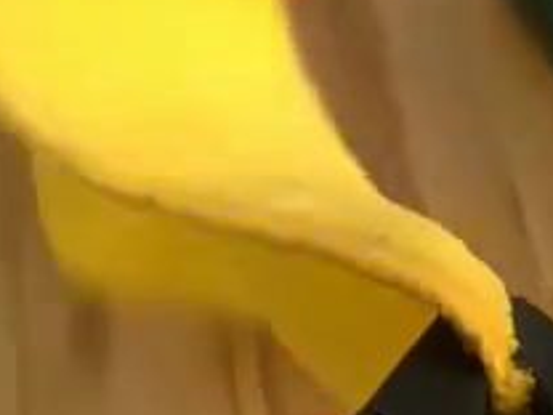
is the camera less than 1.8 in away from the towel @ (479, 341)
Nope.
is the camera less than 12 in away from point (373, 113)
Nope.
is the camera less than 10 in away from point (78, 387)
Nope.
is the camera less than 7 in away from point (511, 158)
Nope.
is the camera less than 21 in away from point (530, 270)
Yep.
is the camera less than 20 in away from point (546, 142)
Yep.
